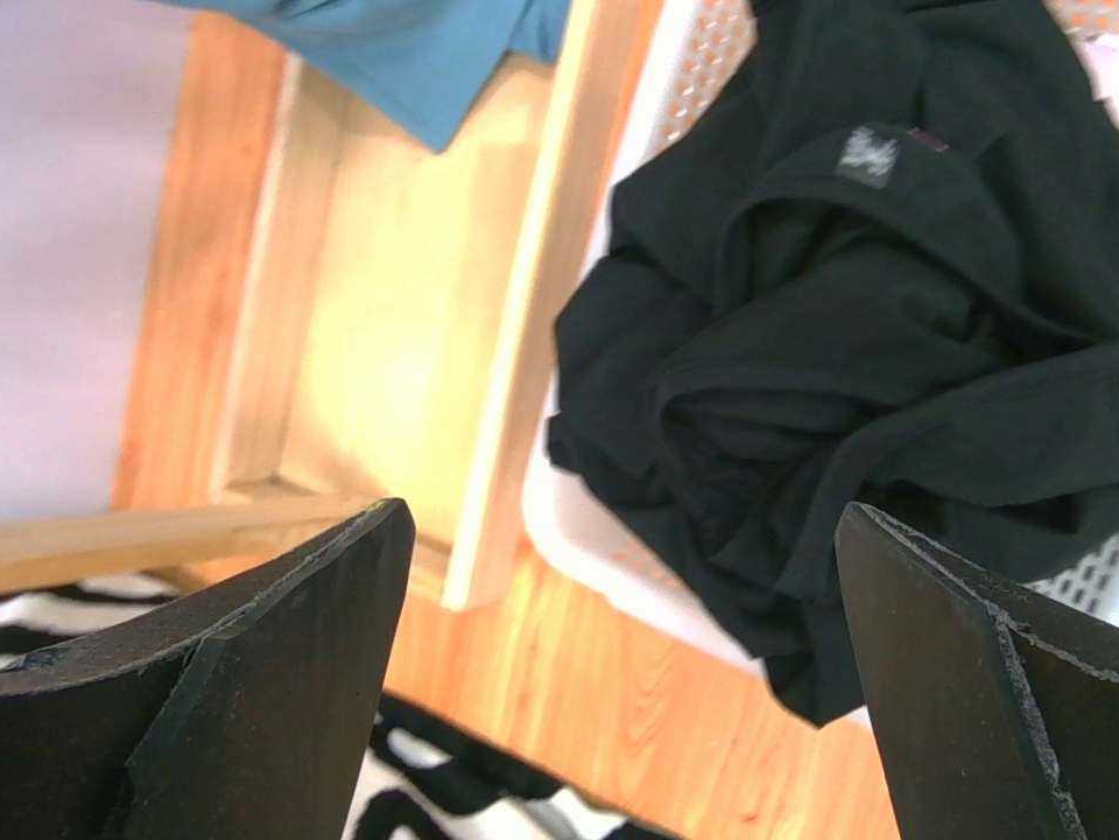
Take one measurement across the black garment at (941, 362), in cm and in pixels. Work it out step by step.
Real size ≈ 23.4 cm
Opposite edges: (700, 113), (1109, 537)
Size in the image = √((1109 - 700)² + (537 - 113)²) = 589 px
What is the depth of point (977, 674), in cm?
9.0
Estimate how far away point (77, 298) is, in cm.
61.8
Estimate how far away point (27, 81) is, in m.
0.55
